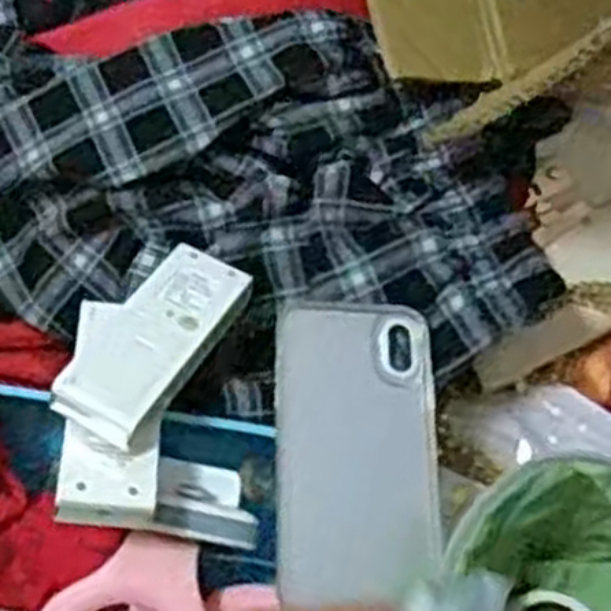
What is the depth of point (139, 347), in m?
0.535
